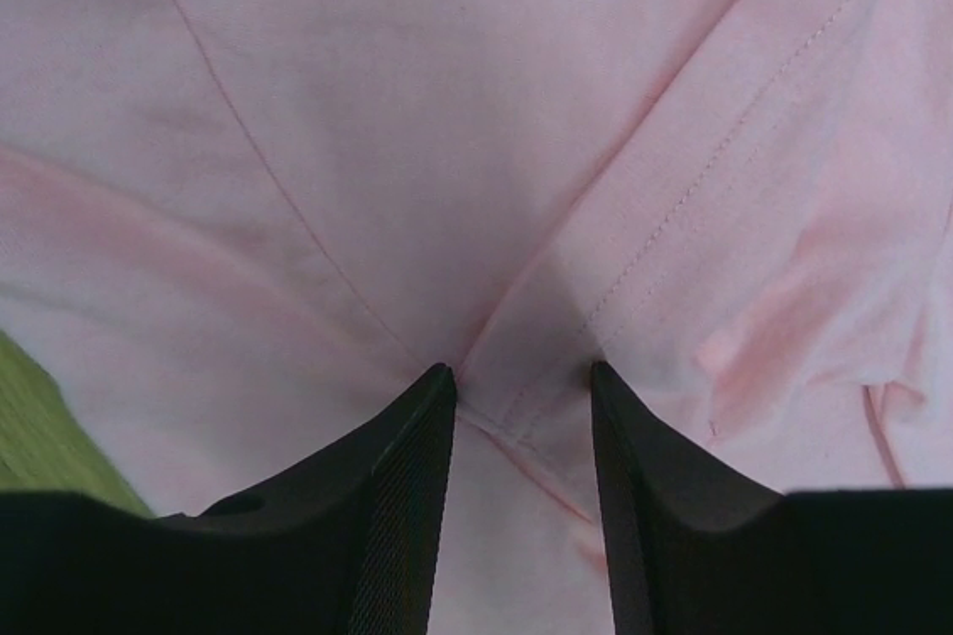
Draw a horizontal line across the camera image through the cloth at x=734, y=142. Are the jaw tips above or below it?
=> The jaw tips appear below the cloth at x=734, y=142 in the camera image.
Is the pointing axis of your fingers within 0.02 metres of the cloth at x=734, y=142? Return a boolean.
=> False
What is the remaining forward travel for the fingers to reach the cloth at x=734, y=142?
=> The remaining forward travel before the fingers are even with the cloth at x=734, y=142 is 4.1 centimetres.
